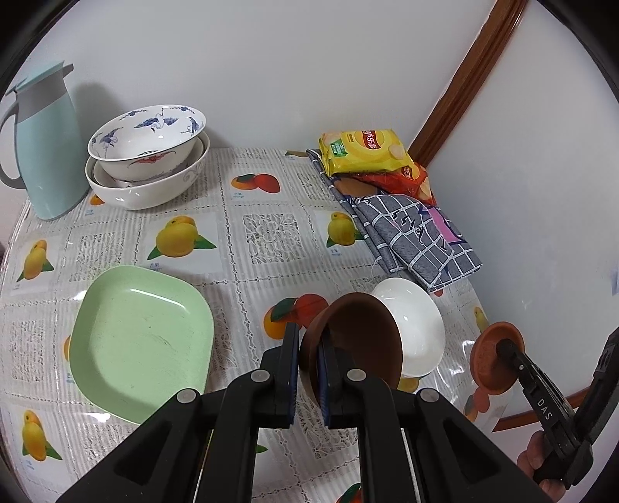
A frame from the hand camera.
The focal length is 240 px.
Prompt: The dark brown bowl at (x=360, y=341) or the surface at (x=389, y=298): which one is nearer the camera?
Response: dark brown bowl at (x=360, y=341)

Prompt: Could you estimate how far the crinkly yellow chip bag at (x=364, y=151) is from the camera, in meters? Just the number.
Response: 0.409

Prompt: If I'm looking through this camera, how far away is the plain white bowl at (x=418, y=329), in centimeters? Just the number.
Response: 28.5

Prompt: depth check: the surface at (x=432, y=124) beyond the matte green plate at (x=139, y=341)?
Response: yes

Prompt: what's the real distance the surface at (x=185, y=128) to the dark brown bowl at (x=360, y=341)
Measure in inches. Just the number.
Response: 15.2

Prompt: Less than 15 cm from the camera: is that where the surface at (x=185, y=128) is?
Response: no

